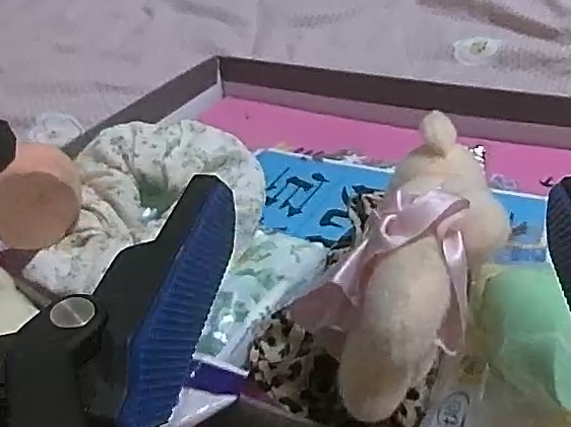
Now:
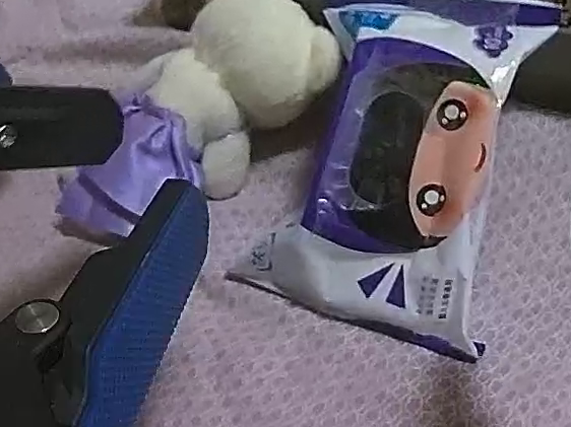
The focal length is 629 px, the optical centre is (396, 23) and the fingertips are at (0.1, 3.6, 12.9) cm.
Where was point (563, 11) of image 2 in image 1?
[266, 369]
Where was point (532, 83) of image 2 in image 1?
out of view
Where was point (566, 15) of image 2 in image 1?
[270, 374]
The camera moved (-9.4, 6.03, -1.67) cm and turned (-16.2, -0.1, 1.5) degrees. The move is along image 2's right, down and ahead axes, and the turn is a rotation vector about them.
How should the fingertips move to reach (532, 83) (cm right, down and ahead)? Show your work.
Match in image 1: out of view, so can't triangulate
Depth by eye ~ 21.1 cm
Right of the camera ~ 4.7 cm
Down from the camera ~ 2.1 cm
Offset = (right, down, depth) - fingertips = (4.7, 2.1, 21.1) - (0.1, 3.6, 12.9) = (4.6, -1.5, 8.2) cm
If I closed now, would that point be between the fingertips? no
